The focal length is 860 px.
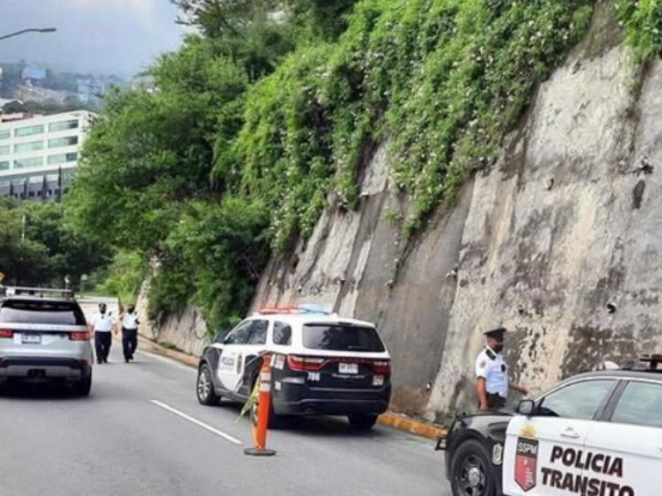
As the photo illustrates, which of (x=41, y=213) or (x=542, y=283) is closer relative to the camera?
(x=542, y=283)

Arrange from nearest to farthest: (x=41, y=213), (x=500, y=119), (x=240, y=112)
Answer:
(x=500, y=119) → (x=240, y=112) → (x=41, y=213)

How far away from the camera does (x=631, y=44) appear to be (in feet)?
37.5

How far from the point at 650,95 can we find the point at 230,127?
2028cm

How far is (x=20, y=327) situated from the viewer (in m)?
14.8

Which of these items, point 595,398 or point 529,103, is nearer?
point 595,398

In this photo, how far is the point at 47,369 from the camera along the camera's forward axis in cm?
1483

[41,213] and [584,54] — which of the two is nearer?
[584,54]

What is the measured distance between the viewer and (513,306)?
44.3 feet

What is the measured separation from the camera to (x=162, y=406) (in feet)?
48.8

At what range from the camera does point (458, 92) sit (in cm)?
1630

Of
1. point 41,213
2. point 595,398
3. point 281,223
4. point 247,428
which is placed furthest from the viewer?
point 41,213

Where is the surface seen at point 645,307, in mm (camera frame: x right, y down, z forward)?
(4053, 764, 10996)

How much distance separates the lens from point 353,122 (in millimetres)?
21669

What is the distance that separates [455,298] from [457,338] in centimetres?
83

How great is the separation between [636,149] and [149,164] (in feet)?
70.0

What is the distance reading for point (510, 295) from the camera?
1368 cm

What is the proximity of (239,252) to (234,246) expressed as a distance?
0.29 m

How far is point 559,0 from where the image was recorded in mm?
14290

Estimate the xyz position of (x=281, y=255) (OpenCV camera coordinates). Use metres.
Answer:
(-1.41, 0.22, 24.50)

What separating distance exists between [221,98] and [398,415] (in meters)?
18.7

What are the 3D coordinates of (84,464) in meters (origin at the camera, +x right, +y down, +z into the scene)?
(-2.74, 2.41, 9.63)

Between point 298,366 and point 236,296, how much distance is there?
1350 cm
